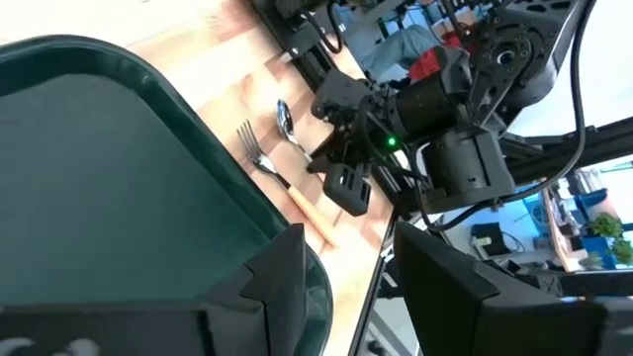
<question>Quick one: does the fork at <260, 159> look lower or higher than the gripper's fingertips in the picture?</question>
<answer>higher</answer>
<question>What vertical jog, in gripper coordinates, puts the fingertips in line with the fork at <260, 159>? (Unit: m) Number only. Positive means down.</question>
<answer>0.046</answer>
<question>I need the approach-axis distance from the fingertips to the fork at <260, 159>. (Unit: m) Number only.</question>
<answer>0.256</answer>
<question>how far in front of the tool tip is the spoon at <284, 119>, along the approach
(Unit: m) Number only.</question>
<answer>0.323</answer>
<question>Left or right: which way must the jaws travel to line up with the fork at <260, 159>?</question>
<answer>left</answer>
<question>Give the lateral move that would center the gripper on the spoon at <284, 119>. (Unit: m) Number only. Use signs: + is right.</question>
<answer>-0.057</answer>
